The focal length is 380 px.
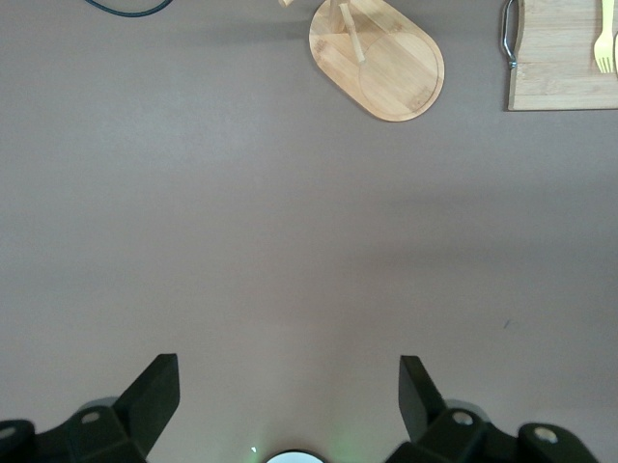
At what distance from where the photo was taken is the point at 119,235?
625 millimetres

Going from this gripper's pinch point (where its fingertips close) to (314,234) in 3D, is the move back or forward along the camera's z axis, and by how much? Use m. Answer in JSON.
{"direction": "forward", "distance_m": 0.459}

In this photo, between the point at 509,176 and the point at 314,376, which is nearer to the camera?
the point at 509,176

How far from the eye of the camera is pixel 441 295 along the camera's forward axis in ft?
2.112

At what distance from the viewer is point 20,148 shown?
1.957ft

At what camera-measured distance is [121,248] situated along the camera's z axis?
0.630 m

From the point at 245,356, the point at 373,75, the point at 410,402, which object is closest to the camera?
the point at 410,402

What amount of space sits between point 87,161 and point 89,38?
18.6 cm

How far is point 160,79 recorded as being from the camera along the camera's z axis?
575mm

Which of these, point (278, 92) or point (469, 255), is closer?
point (278, 92)

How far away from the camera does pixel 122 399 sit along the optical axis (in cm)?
11.6

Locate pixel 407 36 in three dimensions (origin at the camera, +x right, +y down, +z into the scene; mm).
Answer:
(142, -297, 552)

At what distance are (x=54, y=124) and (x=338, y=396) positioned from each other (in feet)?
2.182

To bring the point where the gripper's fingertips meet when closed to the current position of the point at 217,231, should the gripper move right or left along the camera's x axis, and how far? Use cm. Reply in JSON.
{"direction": "left", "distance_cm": 14.6}

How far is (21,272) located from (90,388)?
0.791 ft

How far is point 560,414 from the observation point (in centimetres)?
69.0

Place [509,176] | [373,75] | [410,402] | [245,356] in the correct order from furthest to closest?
[245,356] > [509,176] > [373,75] > [410,402]

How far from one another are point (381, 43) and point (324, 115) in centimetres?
13.2

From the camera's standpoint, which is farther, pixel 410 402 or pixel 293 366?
pixel 293 366

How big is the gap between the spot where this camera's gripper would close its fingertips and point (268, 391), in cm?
57.0

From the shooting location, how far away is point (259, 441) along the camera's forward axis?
706 mm

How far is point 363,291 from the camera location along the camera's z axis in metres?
0.643

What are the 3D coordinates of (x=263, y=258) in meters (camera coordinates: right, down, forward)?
(-0.082, 0.038, 0.632)

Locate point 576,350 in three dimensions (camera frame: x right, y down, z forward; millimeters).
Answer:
(474, 206, 663)

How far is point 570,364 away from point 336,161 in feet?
1.826

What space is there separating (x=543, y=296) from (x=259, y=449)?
1.933 feet

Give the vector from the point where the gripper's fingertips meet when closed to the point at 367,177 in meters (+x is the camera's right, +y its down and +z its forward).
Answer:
(0.099, -0.155, 0.440)
